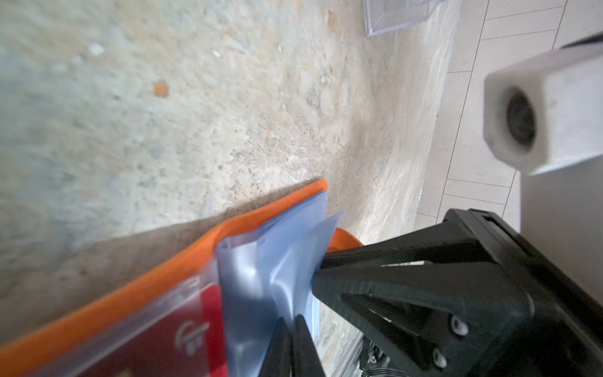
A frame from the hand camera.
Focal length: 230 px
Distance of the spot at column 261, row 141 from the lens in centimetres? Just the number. 8.3
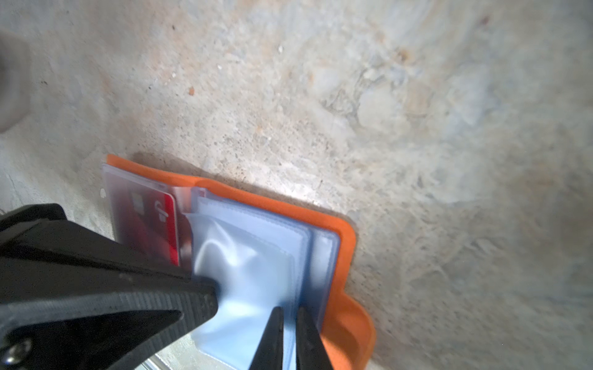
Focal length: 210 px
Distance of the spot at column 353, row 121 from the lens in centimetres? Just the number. 7.0
